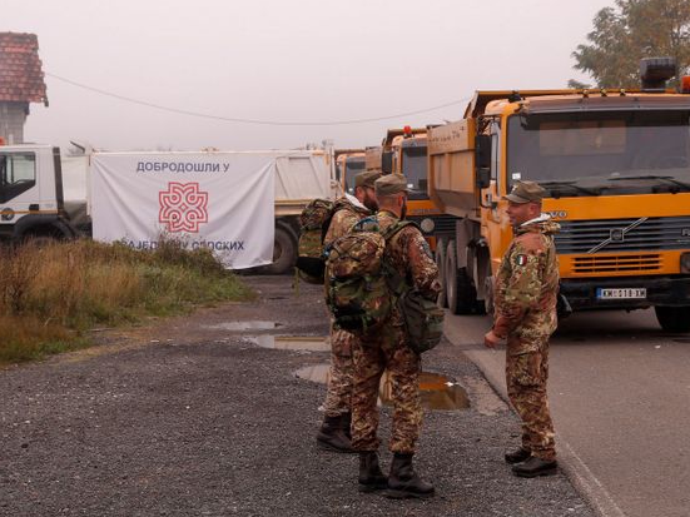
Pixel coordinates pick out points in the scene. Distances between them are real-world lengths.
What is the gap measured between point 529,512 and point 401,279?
131 cm

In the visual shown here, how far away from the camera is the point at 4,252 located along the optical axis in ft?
46.8

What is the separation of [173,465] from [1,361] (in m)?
4.29

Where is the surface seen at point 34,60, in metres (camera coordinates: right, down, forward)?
(-10.08, -6.43, 35.61)

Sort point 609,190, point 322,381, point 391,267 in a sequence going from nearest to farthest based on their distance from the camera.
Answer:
point 391,267 < point 322,381 < point 609,190

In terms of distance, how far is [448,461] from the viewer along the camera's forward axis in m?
6.36

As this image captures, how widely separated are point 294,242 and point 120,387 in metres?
13.5

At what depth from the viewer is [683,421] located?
749 cm

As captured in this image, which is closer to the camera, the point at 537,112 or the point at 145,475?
the point at 145,475

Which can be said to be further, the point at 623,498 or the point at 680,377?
the point at 680,377

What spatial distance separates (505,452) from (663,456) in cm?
94

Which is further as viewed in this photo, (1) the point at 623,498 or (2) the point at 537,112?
(2) the point at 537,112

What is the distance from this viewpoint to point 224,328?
13.2 m

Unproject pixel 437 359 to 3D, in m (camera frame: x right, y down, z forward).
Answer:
(0.89, 0.98, 10.53)

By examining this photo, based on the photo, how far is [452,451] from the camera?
6.60m

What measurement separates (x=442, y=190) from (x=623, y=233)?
15.6 feet

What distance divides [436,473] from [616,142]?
251 inches

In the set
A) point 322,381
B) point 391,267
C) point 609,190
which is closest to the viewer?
point 391,267

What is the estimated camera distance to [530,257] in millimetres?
6058

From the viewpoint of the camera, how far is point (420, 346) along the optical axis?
217 inches

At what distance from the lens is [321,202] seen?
7.10 meters

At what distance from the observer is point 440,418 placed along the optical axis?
7593 mm

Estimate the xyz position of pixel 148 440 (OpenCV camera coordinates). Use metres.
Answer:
(-1.24, 1.15, 6.92)
